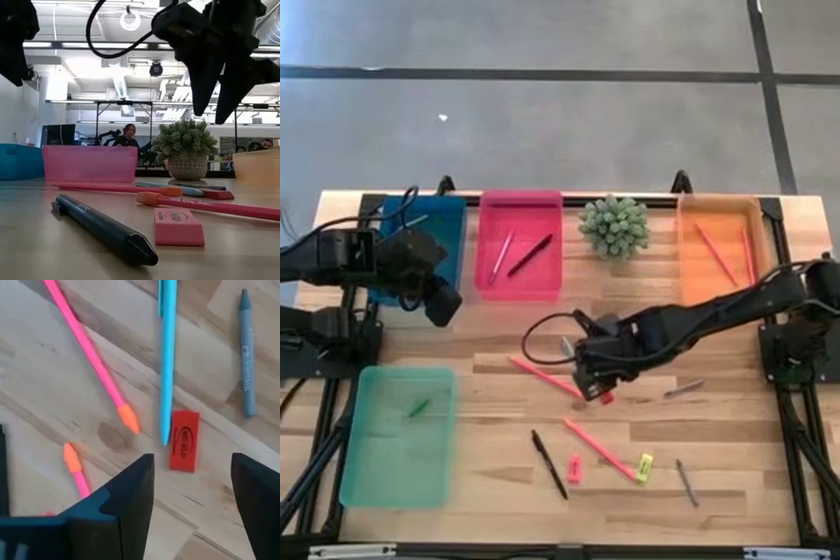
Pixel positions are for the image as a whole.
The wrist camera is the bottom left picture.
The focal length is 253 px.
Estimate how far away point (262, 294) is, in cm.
17.5
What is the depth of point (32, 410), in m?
0.217
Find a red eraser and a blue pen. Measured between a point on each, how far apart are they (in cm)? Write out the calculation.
Red eraser: pixel (183, 450), depth ≈ 20.0 cm
Blue pen: pixel (167, 358), depth ≈ 18.7 cm
Gap in the image plane ≈ 7.1 cm
Depth gap = 20.0 − 18.7 = 1.3 cm
Total distance = √(gap in the image plane² + depth gap²) = √(7.1² + 1.3²) = 7.2 cm
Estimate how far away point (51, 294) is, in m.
0.197
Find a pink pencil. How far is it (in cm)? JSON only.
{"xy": [91, 362], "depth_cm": 19.7}
